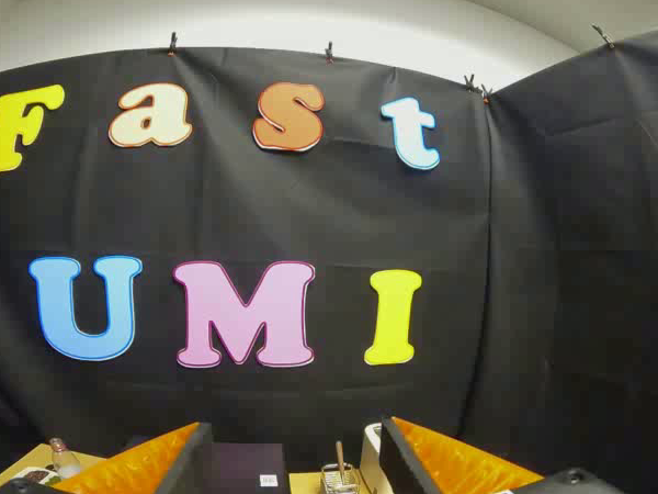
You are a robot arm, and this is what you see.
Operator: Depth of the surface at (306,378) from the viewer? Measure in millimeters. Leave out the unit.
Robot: 913
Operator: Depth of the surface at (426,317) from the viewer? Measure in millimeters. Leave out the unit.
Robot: 1046
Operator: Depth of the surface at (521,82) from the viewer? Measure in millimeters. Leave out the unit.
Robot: 1141
